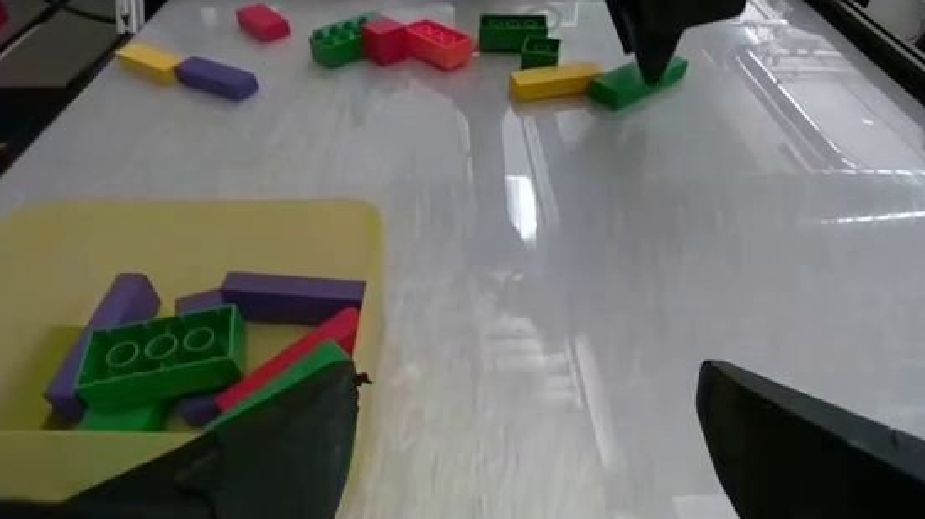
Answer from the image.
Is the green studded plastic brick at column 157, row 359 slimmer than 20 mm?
no

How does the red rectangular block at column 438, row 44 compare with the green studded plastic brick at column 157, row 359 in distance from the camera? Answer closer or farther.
farther

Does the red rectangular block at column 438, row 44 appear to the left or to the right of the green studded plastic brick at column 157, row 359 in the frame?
right

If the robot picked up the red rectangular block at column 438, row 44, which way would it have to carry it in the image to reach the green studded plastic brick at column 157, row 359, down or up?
down

